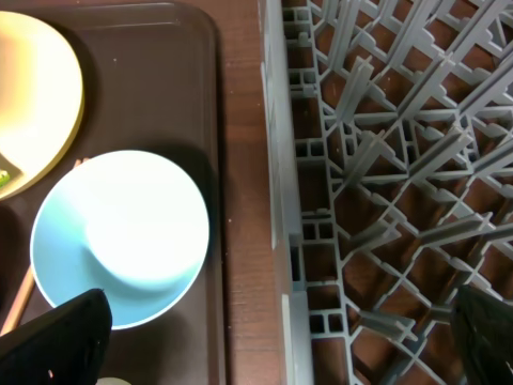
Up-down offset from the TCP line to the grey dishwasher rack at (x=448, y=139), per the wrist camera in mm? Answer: Should be 10 millimetres up.
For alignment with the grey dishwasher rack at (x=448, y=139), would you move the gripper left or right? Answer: Right, that's it.
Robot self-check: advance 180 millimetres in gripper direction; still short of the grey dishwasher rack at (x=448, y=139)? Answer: No.
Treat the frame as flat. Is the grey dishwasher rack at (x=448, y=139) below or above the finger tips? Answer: The grey dishwasher rack at (x=448, y=139) appears above the finger tips in the frame.
